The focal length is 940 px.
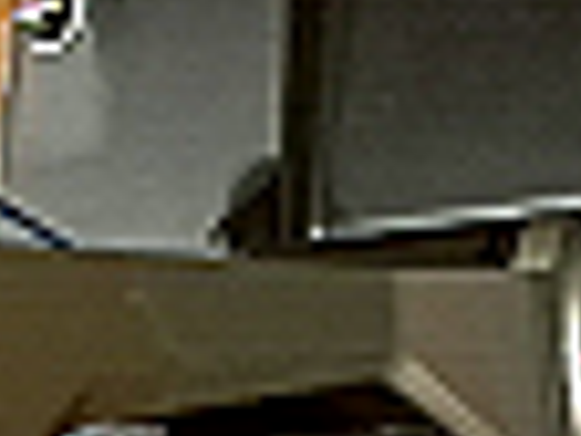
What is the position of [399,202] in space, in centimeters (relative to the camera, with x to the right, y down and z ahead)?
(5.8, -0.8, 49.0)

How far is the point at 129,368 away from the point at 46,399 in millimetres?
17

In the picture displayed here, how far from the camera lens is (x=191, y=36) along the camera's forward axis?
0.570 meters

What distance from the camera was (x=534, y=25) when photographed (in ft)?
1.519

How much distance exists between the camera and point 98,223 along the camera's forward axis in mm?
580

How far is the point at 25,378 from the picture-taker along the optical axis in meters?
0.160

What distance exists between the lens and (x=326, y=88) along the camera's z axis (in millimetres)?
538

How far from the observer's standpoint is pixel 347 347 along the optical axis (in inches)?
9.67

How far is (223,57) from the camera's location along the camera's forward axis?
55.3 cm

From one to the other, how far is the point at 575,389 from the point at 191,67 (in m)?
0.328

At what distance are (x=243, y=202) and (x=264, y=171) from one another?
20 millimetres

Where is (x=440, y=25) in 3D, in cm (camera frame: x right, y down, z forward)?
(8.2, -10.5, 50.3)

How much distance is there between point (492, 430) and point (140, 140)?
34.4 centimetres

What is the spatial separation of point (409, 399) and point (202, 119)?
316 millimetres

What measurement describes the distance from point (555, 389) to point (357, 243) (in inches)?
7.91

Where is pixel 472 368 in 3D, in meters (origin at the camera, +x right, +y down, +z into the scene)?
(0.056, 0.047, 0.285)

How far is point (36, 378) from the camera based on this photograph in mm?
161

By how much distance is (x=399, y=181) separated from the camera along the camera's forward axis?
1.619ft
